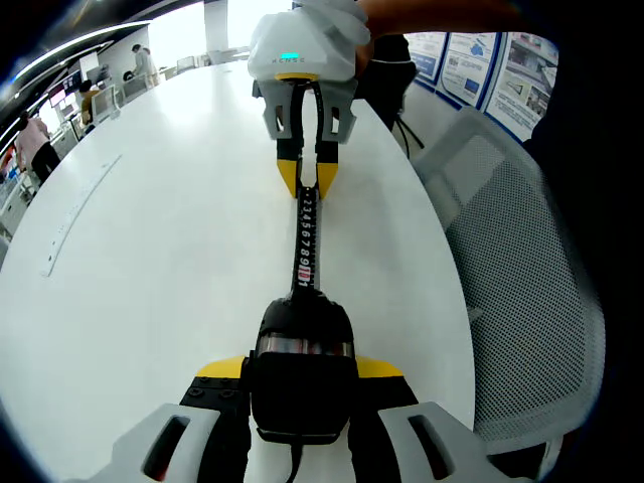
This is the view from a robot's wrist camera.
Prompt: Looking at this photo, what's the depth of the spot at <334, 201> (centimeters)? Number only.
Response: 23.9

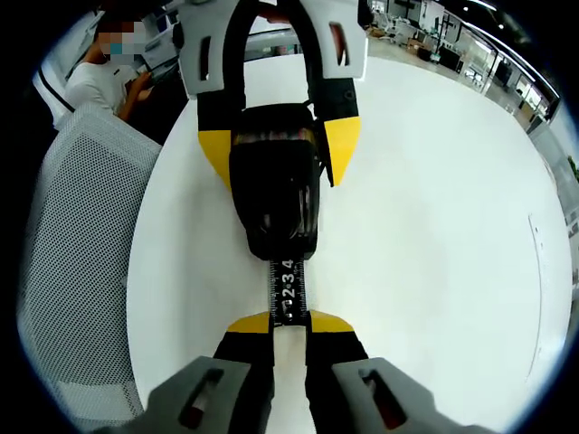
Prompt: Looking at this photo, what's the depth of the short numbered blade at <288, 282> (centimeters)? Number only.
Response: 12.2

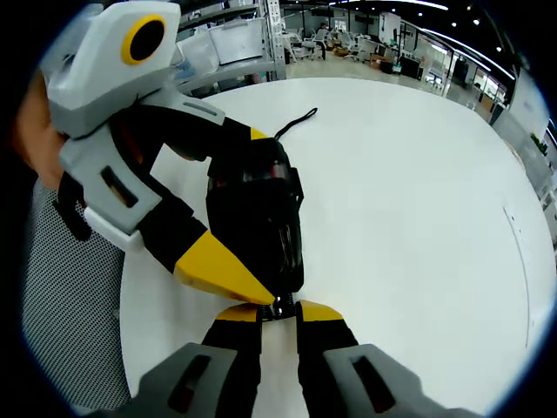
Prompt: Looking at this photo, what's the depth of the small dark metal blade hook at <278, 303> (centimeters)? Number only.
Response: 11.3

